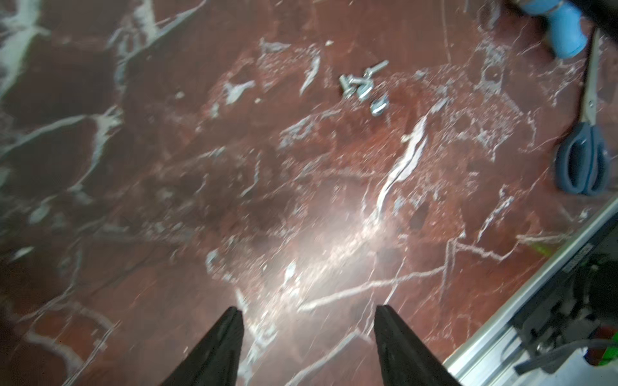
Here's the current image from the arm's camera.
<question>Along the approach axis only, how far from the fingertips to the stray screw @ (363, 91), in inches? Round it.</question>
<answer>5 inches.</answer>
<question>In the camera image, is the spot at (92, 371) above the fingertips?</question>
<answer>Nope.</answer>
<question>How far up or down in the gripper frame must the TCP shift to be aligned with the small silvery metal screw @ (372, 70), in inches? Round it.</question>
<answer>Up by 4 inches.</answer>
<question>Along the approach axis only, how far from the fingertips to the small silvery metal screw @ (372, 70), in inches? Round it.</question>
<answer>6 inches.</answer>
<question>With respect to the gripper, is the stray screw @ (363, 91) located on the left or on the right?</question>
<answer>Right.</answer>
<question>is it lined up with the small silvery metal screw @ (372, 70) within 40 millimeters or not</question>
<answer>Nope.</answer>
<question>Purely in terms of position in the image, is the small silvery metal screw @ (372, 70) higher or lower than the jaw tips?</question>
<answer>Higher.</answer>
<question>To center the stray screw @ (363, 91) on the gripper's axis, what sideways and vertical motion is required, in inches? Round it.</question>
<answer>Right by 2 inches, up by 3 inches.</answer>
